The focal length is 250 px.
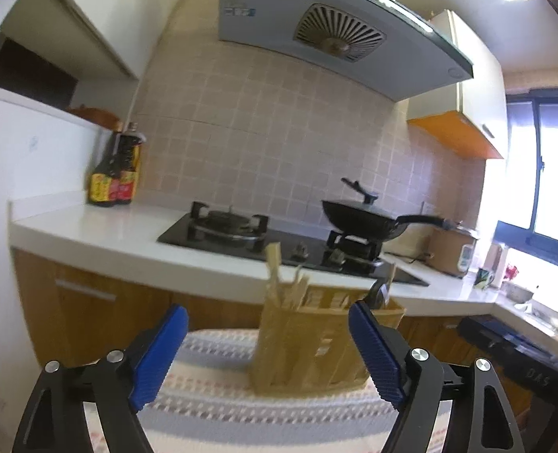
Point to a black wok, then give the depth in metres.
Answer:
(368, 219), 0.666 metres

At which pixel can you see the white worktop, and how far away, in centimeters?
(109, 233), 40.2 centimeters

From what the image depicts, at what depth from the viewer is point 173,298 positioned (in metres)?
0.386

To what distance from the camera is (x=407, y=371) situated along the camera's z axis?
0.068 metres

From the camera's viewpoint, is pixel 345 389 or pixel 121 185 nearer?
pixel 345 389

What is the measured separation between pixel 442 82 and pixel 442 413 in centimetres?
105.7

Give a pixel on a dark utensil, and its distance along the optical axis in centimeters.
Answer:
(380, 291), 27.8 centimeters

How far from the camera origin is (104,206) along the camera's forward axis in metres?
0.605

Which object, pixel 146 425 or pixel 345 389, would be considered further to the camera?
pixel 345 389

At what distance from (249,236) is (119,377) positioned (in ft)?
1.907

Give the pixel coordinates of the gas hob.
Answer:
(288,242)

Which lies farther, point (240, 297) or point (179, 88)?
point (179, 88)

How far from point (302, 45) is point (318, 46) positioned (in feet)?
0.279

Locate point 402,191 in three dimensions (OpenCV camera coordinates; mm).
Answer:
(620, -184, 1113)

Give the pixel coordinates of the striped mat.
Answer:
(249,432)

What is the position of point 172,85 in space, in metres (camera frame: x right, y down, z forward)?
(-0.421, -0.580, 0.801)

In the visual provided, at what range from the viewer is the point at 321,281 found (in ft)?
1.473

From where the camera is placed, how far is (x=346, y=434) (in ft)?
0.689

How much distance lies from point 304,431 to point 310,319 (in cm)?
14.6

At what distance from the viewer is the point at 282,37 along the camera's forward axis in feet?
2.544

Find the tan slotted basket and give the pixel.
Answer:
[308, 345]

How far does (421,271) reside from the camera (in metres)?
0.850

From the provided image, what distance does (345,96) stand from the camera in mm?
967
